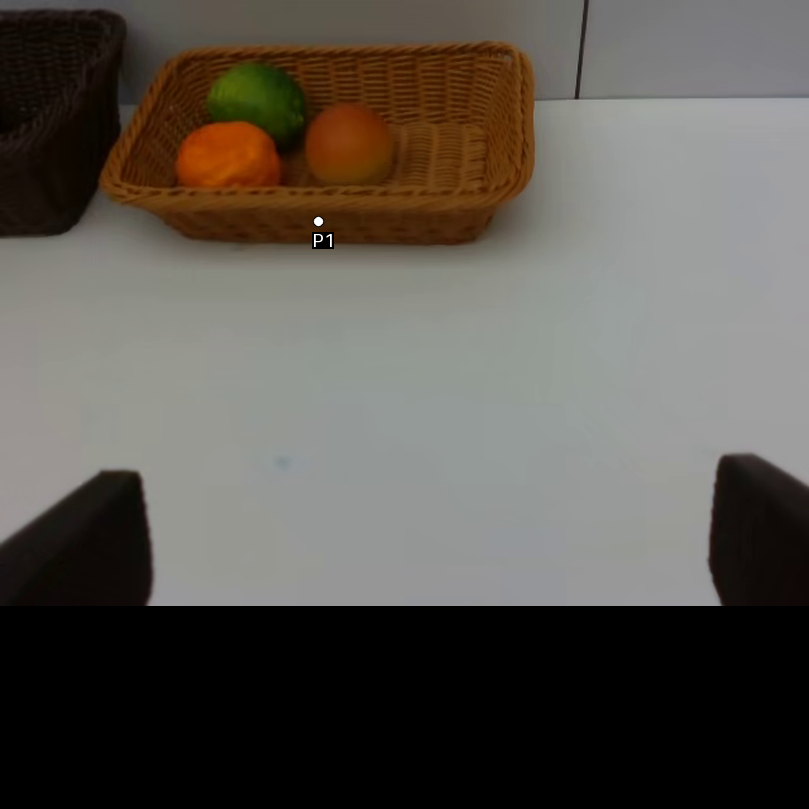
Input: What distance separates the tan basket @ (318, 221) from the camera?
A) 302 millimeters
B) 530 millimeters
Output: B) 530 millimeters
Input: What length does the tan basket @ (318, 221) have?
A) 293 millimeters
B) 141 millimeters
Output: A) 293 millimeters
